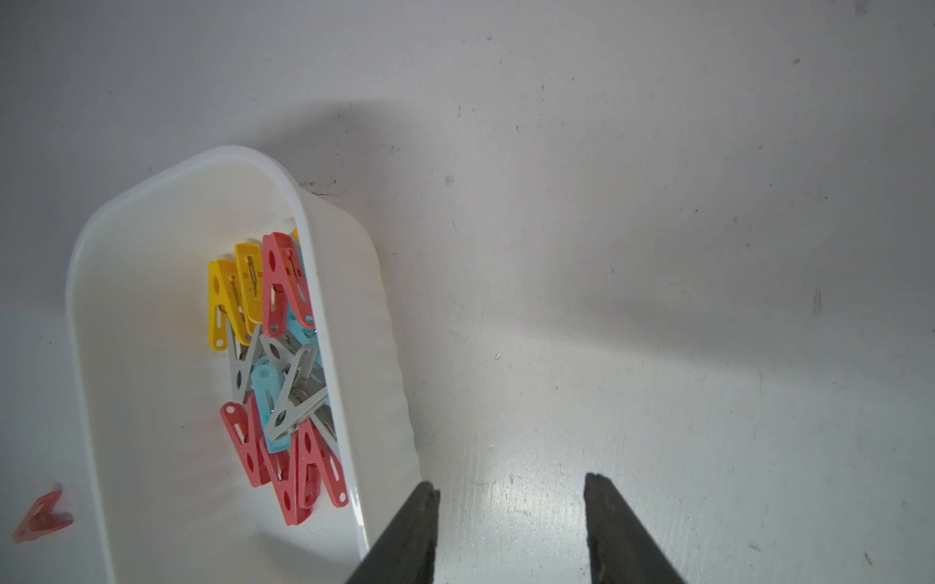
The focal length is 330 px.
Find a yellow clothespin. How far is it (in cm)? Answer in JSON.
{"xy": [248, 254], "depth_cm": 20.4}
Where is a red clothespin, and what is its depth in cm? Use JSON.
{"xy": [284, 274], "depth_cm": 18.3}
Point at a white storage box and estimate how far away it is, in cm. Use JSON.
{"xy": [186, 521], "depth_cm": 18.8}
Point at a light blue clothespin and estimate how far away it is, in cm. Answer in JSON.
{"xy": [268, 380], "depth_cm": 18.9}
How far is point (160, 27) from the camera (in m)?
0.231
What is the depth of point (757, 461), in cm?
14.5
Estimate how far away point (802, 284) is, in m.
0.140
